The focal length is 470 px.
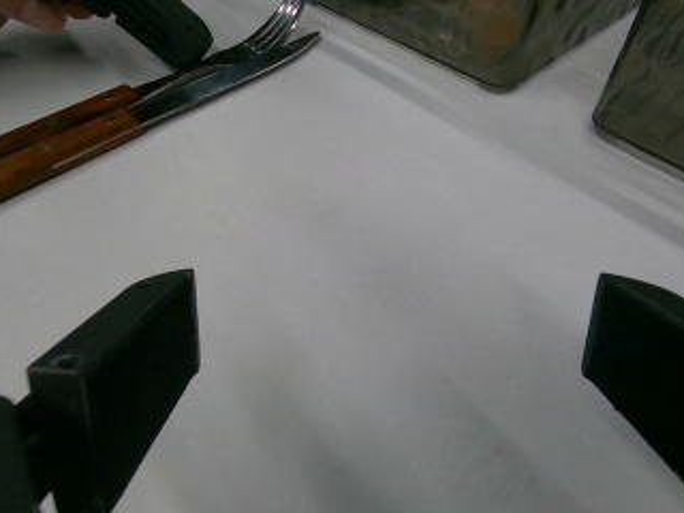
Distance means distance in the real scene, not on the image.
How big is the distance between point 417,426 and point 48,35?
0.306 m

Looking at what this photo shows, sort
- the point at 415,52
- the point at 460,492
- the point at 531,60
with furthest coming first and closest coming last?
the point at 415,52, the point at 531,60, the point at 460,492

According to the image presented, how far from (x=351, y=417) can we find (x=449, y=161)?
0.359 feet

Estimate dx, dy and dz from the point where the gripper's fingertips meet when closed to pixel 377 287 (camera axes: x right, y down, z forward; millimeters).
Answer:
(2, 1, 41)

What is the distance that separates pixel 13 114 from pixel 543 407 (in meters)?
0.266

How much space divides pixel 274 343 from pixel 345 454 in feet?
0.130

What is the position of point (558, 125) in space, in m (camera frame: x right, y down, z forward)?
(0.092, -0.056, 0.196)

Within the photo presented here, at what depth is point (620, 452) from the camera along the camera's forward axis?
11.7 cm

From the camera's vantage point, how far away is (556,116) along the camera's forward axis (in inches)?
7.83

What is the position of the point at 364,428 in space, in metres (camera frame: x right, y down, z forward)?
(0.006, 0.047, 0.126)

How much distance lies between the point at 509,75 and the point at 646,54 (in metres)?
0.056

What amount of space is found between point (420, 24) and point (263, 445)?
0.197 m

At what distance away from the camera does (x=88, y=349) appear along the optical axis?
63 millimetres

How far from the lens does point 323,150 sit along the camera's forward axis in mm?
196

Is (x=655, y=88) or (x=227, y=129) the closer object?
(x=655, y=88)

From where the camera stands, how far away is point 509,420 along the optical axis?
12.4 centimetres

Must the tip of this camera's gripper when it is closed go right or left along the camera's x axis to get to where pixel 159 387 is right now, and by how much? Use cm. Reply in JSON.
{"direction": "left", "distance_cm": 3.9}

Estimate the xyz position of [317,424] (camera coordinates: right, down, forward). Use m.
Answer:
(-0.007, 0.046, 0.127)

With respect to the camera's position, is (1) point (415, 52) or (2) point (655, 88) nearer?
(2) point (655, 88)

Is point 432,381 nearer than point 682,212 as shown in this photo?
Yes

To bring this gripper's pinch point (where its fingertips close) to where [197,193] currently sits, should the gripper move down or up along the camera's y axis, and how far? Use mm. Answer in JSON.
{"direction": "up", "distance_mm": 34}

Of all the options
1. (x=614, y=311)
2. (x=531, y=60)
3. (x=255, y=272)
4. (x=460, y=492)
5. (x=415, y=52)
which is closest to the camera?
(x=614, y=311)

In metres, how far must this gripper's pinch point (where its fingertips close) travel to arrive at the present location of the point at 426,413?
0.040

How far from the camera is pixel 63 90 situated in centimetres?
23.9

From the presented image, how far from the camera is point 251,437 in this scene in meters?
0.127

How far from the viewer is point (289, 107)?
21.6 cm

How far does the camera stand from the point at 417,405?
12.9cm
